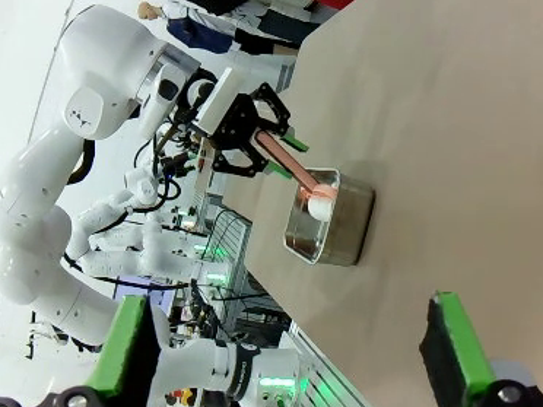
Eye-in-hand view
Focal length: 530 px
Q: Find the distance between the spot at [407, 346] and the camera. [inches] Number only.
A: 19.8
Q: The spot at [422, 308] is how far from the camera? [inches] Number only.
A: 19.6
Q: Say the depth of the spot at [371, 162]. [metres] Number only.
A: 0.708
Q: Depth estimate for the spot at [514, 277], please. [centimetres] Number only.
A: 38.3
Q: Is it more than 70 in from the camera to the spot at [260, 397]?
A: no
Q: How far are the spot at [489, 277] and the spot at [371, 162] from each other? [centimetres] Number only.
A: 32.1
